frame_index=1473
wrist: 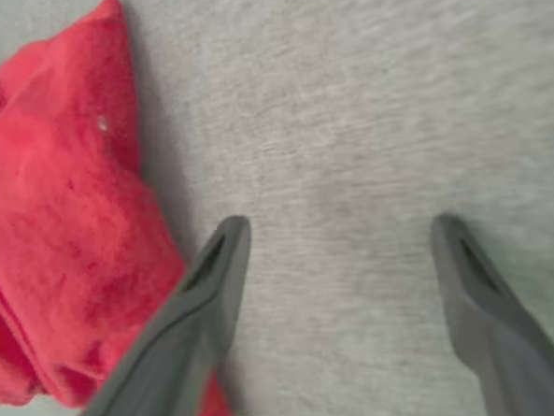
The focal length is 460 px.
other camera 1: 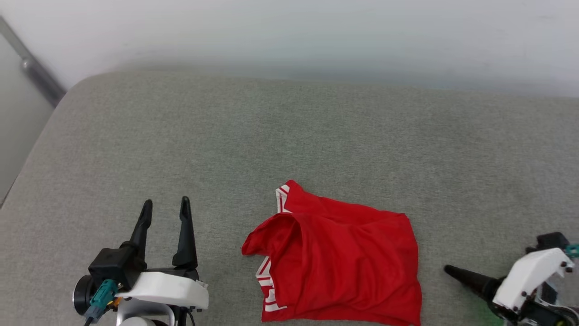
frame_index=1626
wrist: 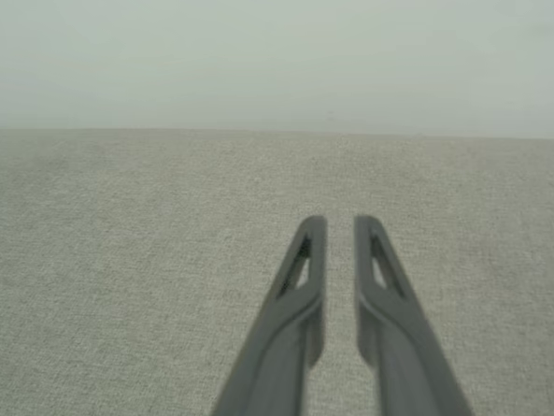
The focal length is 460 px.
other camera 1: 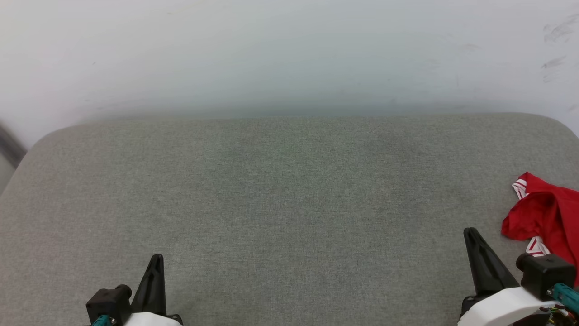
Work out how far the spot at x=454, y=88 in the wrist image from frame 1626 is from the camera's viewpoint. Approximately 598 millimetres.
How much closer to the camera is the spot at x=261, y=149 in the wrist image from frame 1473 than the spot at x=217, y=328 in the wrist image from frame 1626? 147 millimetres.
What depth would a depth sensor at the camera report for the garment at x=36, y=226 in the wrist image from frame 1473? Approximately 176 millimetres.
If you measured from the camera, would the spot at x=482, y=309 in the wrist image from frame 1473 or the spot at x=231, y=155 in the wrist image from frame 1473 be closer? The spot at x=482, y=309 in the wrist image from frame 1473.
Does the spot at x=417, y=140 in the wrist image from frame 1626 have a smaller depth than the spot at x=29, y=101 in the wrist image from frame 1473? Nope.
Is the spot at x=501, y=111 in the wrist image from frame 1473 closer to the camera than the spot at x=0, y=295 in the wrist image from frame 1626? Yep.
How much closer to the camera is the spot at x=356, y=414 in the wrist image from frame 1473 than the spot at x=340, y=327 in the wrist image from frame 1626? 140 millimetres.
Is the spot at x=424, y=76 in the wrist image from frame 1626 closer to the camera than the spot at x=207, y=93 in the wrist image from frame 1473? Nope.
